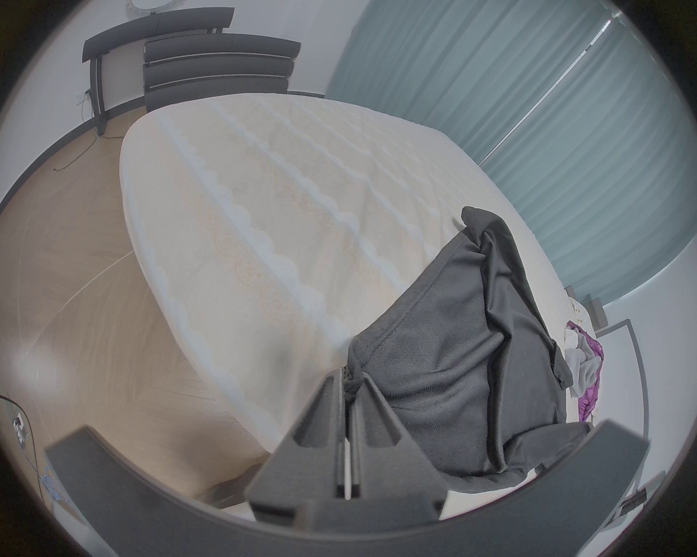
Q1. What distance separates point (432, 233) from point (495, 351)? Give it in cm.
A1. 16.0

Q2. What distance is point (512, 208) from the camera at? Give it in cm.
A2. 83.8

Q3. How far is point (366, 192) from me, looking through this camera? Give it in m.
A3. 0.205

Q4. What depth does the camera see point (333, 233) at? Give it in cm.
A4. 15.7

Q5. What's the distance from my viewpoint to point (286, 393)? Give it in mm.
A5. 98

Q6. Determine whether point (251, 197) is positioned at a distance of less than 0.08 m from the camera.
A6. No

